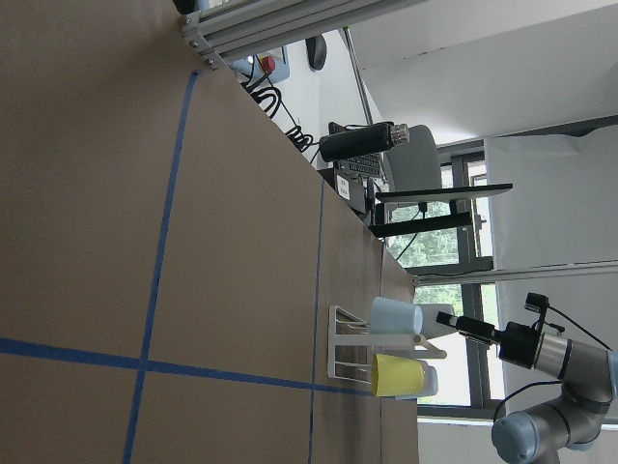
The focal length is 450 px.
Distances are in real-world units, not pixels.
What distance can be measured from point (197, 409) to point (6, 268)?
0.26 m

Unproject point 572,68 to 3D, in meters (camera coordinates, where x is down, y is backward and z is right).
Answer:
(-0.864, -2.322, 1.363)

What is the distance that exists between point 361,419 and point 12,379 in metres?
0.77

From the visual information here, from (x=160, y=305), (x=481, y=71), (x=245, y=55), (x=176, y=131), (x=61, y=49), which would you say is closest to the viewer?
(x=61, y=49)

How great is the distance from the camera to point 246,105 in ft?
2.16

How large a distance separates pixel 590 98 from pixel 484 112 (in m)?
0.57

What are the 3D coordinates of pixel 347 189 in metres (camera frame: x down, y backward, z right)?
(-0.114, -1.141, 0.096)

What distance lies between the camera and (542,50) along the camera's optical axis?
2.22 meters

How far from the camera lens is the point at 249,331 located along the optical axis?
1.971 feet

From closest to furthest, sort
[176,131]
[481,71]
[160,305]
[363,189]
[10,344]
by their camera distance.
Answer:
[10,344], [160,305], [176,131], [363,189], [481,71]

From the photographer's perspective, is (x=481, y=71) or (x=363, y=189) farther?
(x=481, y=71)

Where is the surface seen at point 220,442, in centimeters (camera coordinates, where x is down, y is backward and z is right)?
(24.0, -52.0, -10.3)

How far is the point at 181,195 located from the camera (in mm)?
506

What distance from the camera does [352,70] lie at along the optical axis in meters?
1.55

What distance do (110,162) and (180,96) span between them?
0.14 m

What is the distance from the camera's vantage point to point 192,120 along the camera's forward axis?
0.54 metres

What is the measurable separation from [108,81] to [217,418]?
1.248 feet

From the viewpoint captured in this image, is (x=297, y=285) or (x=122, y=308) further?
(x=297, y=285)

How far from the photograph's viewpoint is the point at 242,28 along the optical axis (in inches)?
20.15

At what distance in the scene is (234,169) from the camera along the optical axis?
23.97 inches

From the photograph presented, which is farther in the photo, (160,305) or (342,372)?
(342,372)

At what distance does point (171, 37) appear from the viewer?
518mm

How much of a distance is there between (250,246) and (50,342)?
31.1 cm
